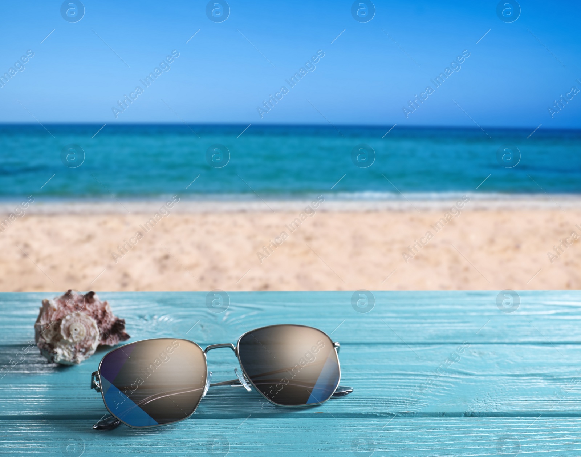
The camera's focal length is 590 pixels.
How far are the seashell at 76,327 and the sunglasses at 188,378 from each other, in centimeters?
7.8 centimeters
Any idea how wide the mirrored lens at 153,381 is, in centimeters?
5.9 centimeters
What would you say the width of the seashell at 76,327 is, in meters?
0.054 meters
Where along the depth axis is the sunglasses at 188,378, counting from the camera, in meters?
0.331 meters
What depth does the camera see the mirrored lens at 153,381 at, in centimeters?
32.5 centimeters
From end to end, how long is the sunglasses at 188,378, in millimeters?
140 millimeters
